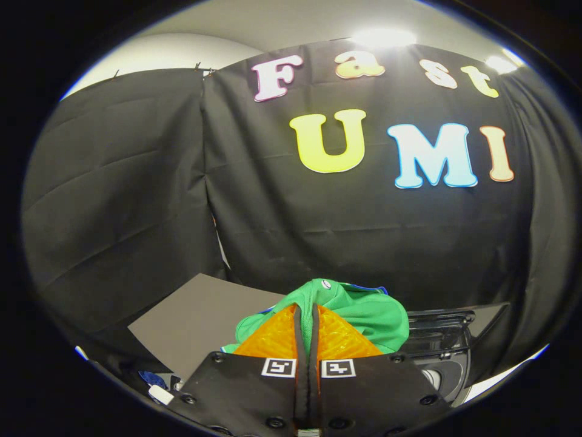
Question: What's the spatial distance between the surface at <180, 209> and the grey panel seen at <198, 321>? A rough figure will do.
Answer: The straight-line distance between the surface at <180, 209> and the grey panel seen at <198, 321> is 695 mm.

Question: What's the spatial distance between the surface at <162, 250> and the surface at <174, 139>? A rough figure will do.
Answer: The straight-line distance between the surface at <162, 250> and the surface at <174, 139> is 616 mm.

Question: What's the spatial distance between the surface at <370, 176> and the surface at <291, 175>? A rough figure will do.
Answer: The straight-line distance between the surface at <370, 176> and the surface at <291, 175> is 340 mm.

